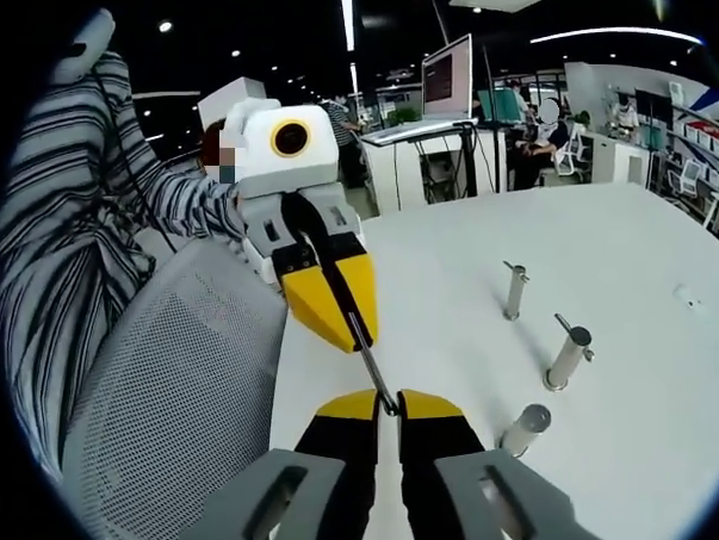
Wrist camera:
[request] Give the 3D distance separating the surface at (284, 228) and the surface at (519, 291).
A. 0.2 m B. 0.3 m
[reply] A
[request] which of the surface at (284, 228) and the surface at (519, 291) does the camera see from farther away
A. the surface at (519, 291) B. the surface at (284, 228)
[reply] A
[request] When you look at this photo, can you tell me which of the two, the surface at (396, 101) or the surface at (557, 116), is positioned farther away from the camera that took it?
A. the surface at (396, 101) B. the surface at (557, 116)
[reply] A
[request] If I'm looking through this camera, how far away is the surface at (501, 125)?
A. 1.3 m B. 2.3 m
[reply] A
[request] Straight-line distance, the surface at (265, 86) to the surface at (396, 101)?
A. 2.4 m B. 3.8 m
[reply] A
[request] I'm wondering how far the surface at (295, 168) is from the surface at (557, 116).
A. 7.6 m B. 4.5 m C. 12.7 m D. 2.7 m
[reply] D
